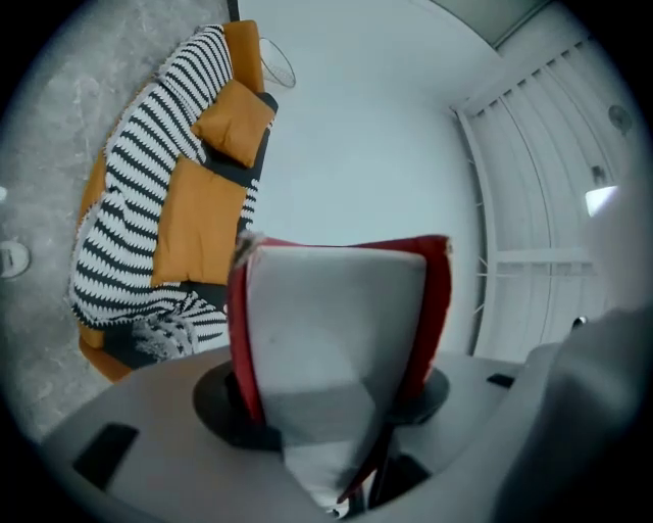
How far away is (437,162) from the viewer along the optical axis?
1008mm

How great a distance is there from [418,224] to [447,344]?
39.30 inches

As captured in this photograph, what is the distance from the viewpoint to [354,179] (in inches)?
34.51

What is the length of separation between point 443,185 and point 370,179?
2.278 ft

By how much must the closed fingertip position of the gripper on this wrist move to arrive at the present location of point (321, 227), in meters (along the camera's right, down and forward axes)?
(-0.031, -0.236, 0.729)

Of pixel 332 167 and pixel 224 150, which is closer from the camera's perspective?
pixel 224 150

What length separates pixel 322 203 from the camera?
2.763 feet

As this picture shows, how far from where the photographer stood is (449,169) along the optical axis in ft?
3.386

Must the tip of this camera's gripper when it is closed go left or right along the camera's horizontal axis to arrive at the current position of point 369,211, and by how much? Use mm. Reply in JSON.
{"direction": "right", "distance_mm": 258}

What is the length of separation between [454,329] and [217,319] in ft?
5.334

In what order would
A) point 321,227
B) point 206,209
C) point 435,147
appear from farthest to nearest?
point 435,147
point 321,227
point 206,209

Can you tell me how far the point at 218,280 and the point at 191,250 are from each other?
190 millimetres

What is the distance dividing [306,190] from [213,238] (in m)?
0.546

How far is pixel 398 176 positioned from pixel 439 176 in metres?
0.451

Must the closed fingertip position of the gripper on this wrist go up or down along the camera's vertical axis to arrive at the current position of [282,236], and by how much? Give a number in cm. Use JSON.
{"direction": "up", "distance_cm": 18.1}

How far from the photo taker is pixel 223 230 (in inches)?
22.42

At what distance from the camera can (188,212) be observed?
0.423 meters

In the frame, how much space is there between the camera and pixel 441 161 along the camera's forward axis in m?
1.017

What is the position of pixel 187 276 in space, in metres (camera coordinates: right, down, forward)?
(-0.517, 0.060, 0.456)

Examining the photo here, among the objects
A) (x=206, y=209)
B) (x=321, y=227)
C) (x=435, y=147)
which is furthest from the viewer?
(x=435, y=147)

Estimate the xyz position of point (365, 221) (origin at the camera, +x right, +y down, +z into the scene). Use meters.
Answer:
(0.236, -0.233, 0.883)

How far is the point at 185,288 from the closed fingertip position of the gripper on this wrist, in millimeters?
801

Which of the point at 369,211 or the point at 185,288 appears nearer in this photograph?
the point at 185,288

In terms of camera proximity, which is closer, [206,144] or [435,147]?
[206,144]

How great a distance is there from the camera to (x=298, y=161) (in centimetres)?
81.8

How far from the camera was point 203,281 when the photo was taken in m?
0.531

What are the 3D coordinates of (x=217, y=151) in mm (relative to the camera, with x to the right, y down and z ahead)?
(-569, -572, 608)
